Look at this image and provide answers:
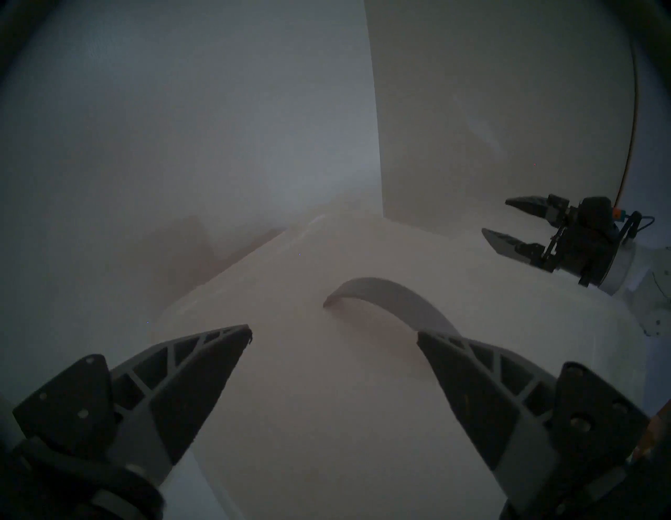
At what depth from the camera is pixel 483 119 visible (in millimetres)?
437

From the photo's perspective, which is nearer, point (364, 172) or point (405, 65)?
point (405, 65)

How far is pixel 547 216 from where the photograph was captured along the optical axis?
1.135 ft

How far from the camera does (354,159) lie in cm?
60.8

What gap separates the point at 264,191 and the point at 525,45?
0.515 meters

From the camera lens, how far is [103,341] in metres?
0.357

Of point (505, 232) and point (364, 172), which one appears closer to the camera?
point (505, 232)

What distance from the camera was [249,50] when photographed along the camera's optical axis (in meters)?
0.358

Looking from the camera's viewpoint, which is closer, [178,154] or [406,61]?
[178,154]

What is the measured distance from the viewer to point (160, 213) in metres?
0.366

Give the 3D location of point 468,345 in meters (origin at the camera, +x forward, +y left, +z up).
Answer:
(0.084, -0.047, -0.030)

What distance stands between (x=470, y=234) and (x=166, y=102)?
653 mm

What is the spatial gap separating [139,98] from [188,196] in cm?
15.7

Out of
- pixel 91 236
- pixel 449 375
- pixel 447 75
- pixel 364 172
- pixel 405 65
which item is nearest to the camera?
pixel 449 375

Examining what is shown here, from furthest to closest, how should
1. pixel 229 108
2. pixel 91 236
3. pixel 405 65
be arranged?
pixel 405 65
pixel 229 108
pixel 91 236

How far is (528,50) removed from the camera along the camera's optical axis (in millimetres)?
311

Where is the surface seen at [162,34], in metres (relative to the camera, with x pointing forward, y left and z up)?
(0.266, 0.233, 0.306)

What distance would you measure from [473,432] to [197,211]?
0.449 metres

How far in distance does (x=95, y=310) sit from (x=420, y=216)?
0.722 meters

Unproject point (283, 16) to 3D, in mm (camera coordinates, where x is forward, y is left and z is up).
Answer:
(366, 85, 411)

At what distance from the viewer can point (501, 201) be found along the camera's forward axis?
1.635 feet

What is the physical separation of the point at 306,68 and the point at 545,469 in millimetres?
569

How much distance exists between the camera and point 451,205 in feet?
1.947
